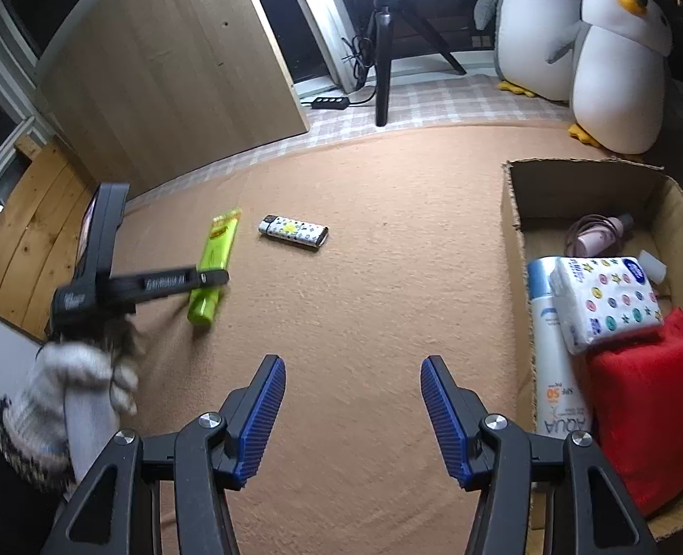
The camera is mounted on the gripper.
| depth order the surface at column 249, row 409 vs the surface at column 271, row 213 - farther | the surface at column 271, row 213 |
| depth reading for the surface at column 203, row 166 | 49 cm |
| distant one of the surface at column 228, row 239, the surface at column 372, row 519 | the surface at column 228, row 239 |
